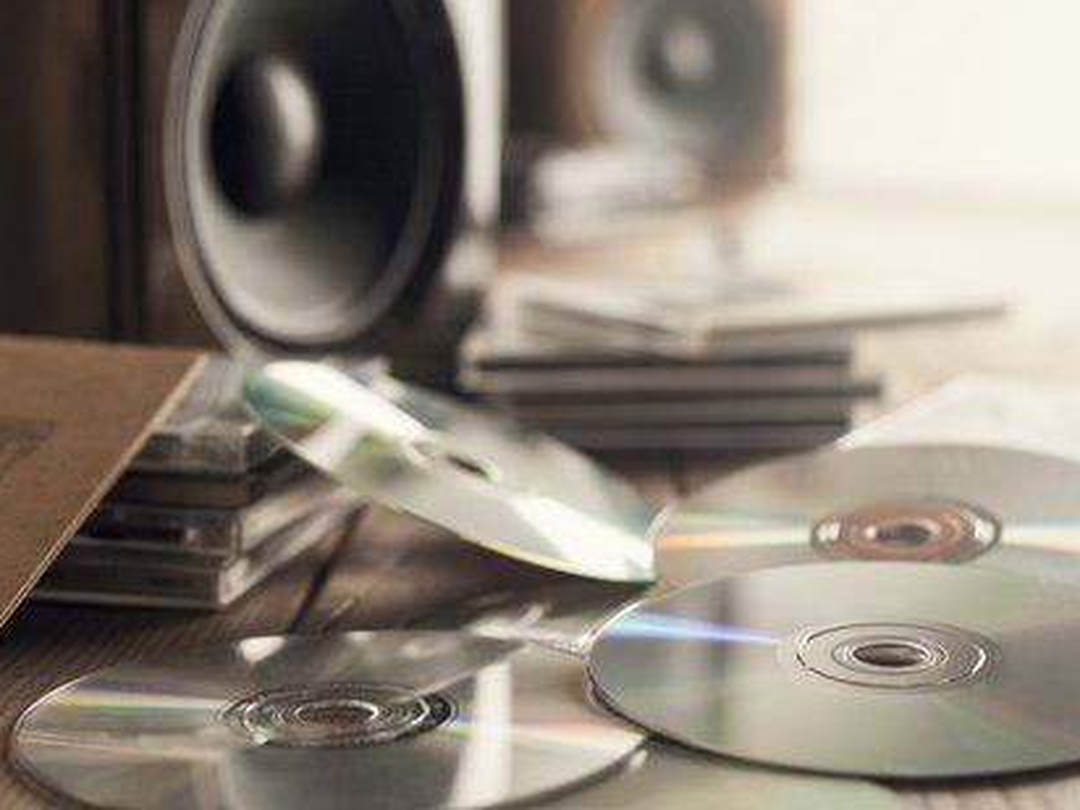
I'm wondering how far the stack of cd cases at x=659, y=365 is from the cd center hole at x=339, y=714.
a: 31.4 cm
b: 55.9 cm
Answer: a: 31.4 cm
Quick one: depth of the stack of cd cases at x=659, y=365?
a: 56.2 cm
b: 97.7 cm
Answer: b: 97.7 cm
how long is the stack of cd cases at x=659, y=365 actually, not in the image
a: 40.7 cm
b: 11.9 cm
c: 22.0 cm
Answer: b: 11.9 cm
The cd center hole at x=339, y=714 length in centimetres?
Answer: 1.6 cm.
